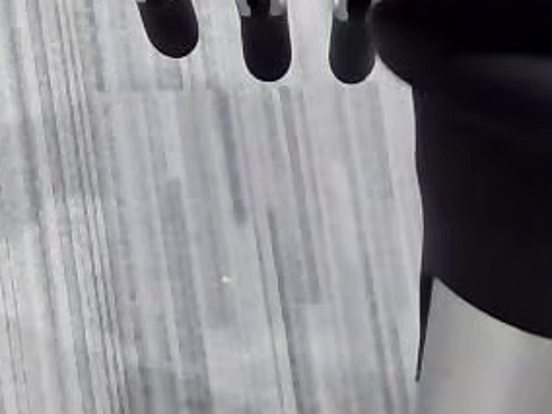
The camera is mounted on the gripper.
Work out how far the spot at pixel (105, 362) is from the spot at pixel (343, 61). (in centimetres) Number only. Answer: 46.4
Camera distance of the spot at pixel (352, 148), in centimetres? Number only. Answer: 62.8
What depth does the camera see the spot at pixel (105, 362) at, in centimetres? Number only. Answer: 57.7
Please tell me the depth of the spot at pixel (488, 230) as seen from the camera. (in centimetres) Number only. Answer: 6.5
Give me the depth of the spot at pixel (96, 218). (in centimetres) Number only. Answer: 57.2
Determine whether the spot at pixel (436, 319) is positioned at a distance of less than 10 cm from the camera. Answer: Yes.
